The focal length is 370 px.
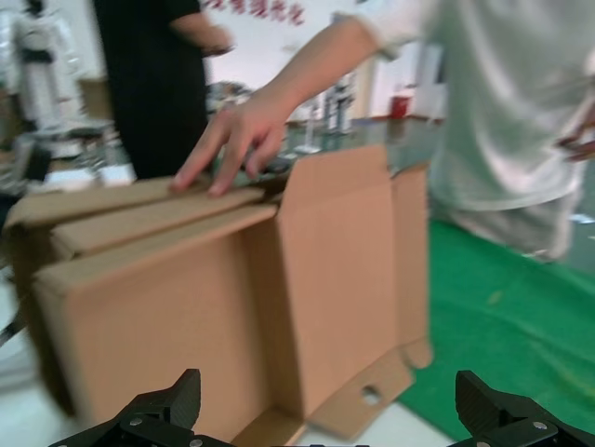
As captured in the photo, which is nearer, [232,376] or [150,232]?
[150,232]

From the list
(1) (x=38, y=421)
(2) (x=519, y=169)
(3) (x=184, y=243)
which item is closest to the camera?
(3) (x=184, y=243)

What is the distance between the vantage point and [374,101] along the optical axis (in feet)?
20.407

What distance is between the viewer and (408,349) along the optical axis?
524mm

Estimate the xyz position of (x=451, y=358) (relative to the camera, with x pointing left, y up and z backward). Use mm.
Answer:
(-217, -191, -518)

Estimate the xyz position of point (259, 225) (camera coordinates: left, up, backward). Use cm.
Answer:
(3.8, 0.0, -34.7)

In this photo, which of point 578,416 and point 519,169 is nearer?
point 578,416

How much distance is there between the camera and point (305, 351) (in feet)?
1.262

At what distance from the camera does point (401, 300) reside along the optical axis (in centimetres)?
51.9

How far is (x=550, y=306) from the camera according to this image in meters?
0.638

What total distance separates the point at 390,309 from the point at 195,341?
28.3 cm

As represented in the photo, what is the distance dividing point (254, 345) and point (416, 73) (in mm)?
6871

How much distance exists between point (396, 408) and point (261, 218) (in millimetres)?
299

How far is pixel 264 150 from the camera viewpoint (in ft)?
1.291

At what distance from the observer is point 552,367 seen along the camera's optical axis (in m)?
0.508

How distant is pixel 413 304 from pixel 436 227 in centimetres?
45.4

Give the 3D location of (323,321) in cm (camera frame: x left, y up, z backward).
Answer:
(-2.7, -10.6, -40.4)

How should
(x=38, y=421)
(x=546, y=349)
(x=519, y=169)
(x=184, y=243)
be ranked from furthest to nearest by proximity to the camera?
(x=519, y=169) > (x=546, y=349) > (x=38, y=421) > (x=184, y=243)

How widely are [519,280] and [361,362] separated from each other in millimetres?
435

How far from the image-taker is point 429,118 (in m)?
6.534

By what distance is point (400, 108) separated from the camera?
6.456 metres

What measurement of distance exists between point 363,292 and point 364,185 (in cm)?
13.4
